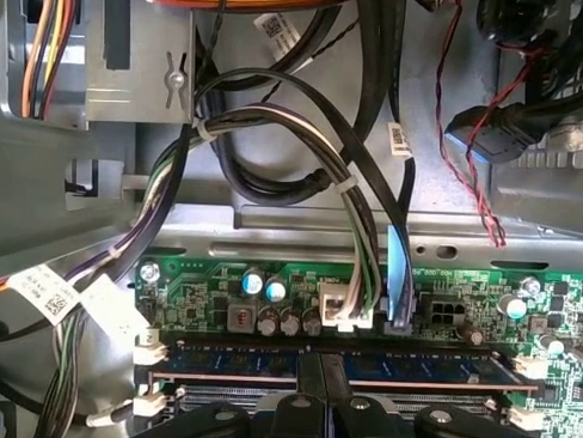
Input: Can you tell if the spot at pixel (409, 14) is more than 10cm away from the camera? Reply YES or NO.
Output: YES
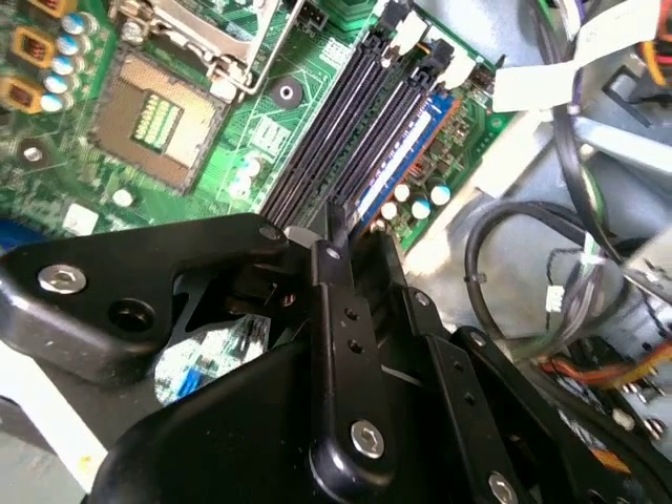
Input: Can you tell if the spot at pixel (79, 246) is more than 12cm away from the camera? Reply YES or NO.
Output: NO
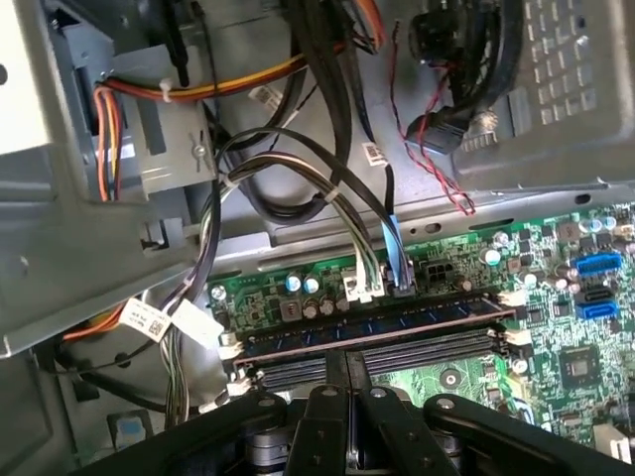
Input: Can you tell if the spot at pixel (256, 297) is more than 40cm away from the camera? Reply YES or NO.
Output: NO
